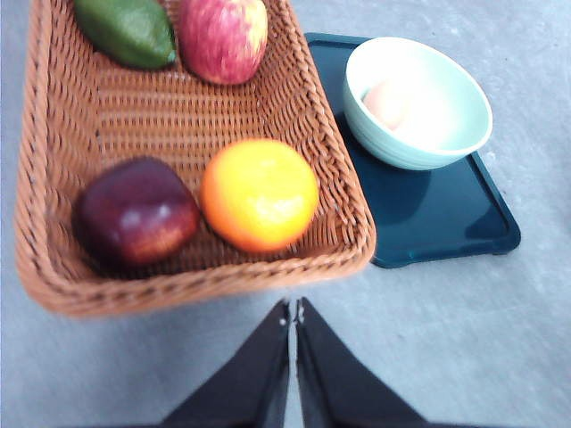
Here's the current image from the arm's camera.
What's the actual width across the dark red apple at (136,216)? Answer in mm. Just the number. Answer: 62
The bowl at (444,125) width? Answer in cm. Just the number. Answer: 12.9
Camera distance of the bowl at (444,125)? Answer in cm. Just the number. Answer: 39.9
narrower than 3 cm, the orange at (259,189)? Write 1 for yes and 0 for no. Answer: 0
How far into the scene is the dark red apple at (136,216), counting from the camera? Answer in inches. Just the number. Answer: 8.4
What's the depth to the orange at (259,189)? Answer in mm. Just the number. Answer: 241
